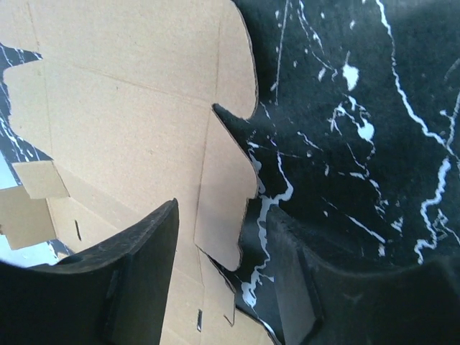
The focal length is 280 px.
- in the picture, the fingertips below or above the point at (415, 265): Above
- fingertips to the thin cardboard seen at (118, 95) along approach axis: 0.08 metres
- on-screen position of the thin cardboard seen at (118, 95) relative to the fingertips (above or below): Above
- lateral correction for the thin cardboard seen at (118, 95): Left
